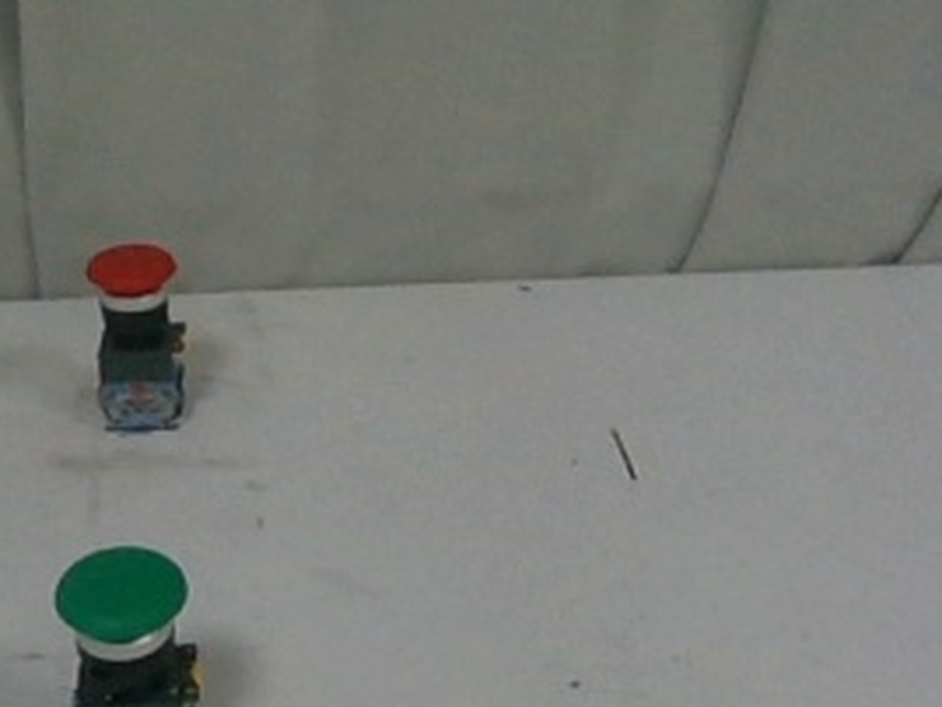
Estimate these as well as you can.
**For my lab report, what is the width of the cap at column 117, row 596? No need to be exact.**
4 cm

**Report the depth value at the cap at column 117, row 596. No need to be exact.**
40 cm

